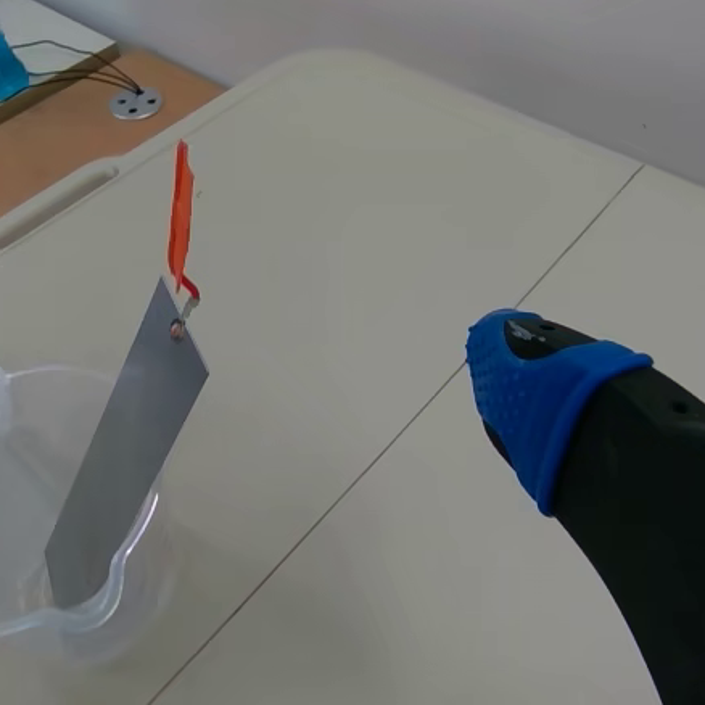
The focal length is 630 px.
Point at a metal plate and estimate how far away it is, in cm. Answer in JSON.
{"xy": [129, 105], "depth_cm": 87.8}
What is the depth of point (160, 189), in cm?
42.5
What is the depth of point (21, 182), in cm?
78.8
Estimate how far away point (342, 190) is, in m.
0.412
